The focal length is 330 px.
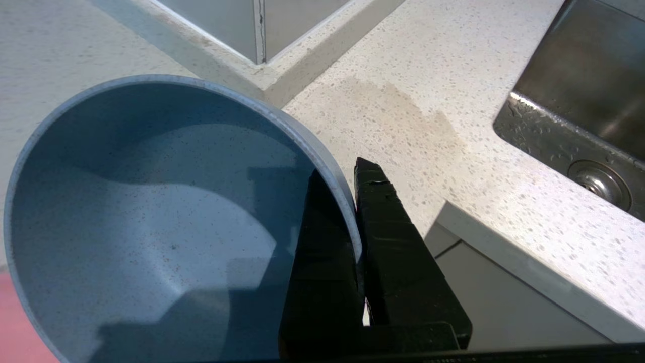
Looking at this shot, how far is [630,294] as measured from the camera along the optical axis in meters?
0.294

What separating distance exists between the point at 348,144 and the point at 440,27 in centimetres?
23.0

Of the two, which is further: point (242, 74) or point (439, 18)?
point (439, 18)

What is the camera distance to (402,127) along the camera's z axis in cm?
34.0

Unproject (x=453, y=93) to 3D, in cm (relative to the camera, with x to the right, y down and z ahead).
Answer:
(14.7, -10.5, 37.0)

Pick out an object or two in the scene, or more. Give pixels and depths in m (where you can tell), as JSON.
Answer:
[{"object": "sink", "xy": [579, 101]}, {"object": "speckled countertop", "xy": [403, 115], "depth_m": 0.347}, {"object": "blue-grey bowl", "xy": [150, 222], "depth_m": 0.168}]

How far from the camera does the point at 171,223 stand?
0.556ft

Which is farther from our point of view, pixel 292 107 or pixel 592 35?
pixel 592 35

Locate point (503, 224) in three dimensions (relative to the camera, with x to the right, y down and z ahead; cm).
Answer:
(17.1, 3.7, 31.2)

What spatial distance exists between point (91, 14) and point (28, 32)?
0.062m

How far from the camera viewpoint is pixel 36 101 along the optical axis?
11.74 inches

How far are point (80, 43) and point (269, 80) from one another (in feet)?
0.711

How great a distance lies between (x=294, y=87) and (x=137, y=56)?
16.1cm

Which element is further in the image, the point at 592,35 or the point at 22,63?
the point at 592,35

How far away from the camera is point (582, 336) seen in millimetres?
346

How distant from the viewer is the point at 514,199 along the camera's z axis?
32.2 centimetres

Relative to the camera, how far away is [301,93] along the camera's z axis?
12.80 inches

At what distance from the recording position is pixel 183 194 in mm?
169
